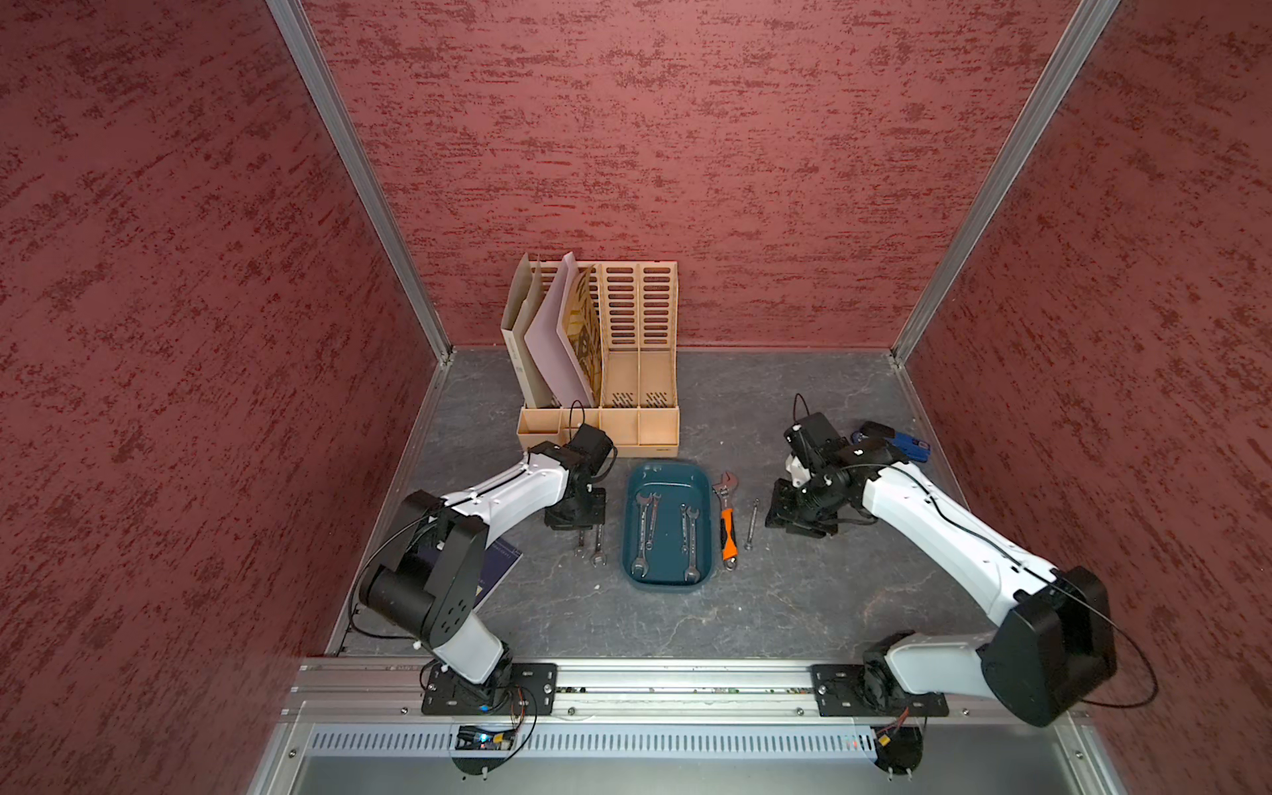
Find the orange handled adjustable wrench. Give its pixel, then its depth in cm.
(731, 548), 89.6 cm
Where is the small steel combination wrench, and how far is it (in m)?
(748, 546), 0.906 m
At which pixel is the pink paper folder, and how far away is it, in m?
(544, 338), 0.909 m
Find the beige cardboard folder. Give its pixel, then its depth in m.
(516, 320), 0.853 m
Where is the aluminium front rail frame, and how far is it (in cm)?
(607, 728), 74.5 cm
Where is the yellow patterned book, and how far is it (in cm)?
(580, 285), 98.7 cm
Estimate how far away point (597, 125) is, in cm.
83.9
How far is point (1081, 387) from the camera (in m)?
0.755
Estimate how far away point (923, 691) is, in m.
0.606
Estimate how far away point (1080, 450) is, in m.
0.754
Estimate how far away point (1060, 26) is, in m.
0.742
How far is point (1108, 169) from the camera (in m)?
0.708
